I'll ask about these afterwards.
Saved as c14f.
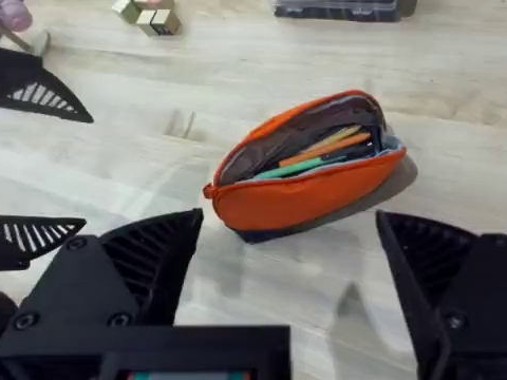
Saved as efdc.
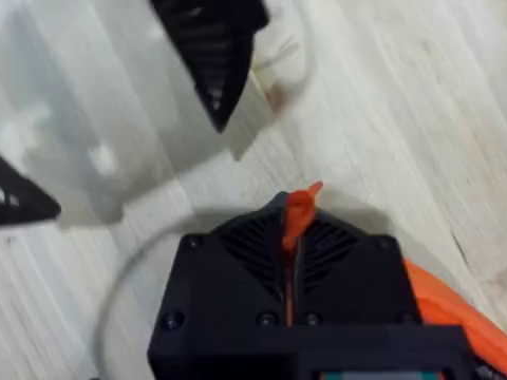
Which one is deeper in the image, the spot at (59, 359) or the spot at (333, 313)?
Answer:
The spot at (59, 359)
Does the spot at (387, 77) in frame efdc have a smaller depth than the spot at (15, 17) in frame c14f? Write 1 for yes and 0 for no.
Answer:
1
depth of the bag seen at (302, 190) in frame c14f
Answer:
408 millimeters
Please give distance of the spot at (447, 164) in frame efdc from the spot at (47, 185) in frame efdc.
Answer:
323 millimeters
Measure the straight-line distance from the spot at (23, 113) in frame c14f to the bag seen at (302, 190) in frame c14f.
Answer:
622 millimeters
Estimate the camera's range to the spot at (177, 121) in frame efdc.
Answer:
315 millimeters
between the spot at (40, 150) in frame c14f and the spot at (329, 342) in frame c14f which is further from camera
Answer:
The spot at (40, 150) in frame c14f
